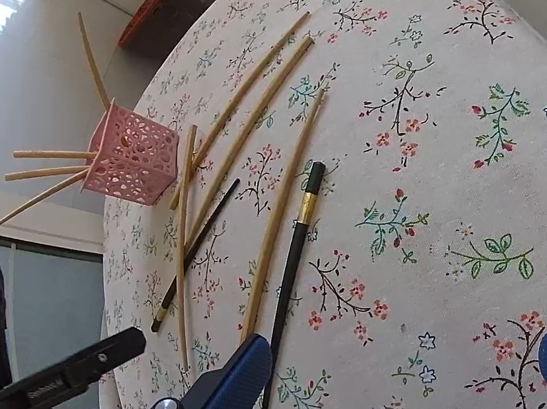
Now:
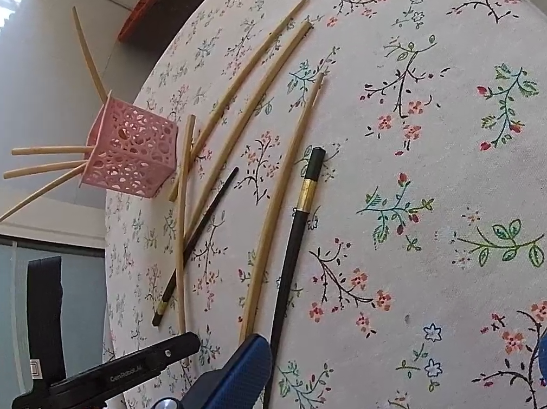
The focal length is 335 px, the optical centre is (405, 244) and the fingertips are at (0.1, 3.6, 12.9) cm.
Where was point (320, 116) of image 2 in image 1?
[320, 131]
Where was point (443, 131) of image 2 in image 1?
[438, 149]
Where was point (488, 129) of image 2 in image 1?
[481, 148]
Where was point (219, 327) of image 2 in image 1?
[218, 334]
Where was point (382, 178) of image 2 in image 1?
[380, 193]
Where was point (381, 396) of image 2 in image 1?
[377, 402]
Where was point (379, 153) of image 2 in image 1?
[377, 169]
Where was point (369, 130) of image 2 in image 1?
[368, 146]
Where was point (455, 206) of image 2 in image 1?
[449, 221]
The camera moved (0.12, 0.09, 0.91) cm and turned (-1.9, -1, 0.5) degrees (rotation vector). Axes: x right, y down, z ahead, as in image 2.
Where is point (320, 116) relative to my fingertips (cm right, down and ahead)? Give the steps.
Match in image 1: (320, 131)
Lens distortion: too large to triangulate
Depth ≈ 21.0 cm
Right of the camera ≈ -5.8 cm
Down from the camera ≈ -8.7 cm
From the fingertips = (right, down, depth) - fingertips = (-5.8, -8.7, 21.0) - (0.1, 3.6, 12.9) = (-5.9, -12.3, 8.1) cm
Between the fingers? no
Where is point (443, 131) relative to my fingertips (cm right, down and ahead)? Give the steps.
Match in image 1: (438, 149)
Lens distortion: small
With the camera's turn undone = (438, 149) rotated by (1.9, 1, -0.5) degrees = (443, 136)
Parallax in y = 136 - 131 = 5 px, too small to triangulate
Depth ≈ 17.3 cm
Right of the camera ≈ 2.0 cm
Down from the camera ≈ -6.1 cm
From the fingertips = (right, down, depth) - fingertips = (2.0, -6.1, 17.3) - (0.1, 3.6, 12.9) = (1.9, -9.7, 4.4) cm
Between the fingers? no
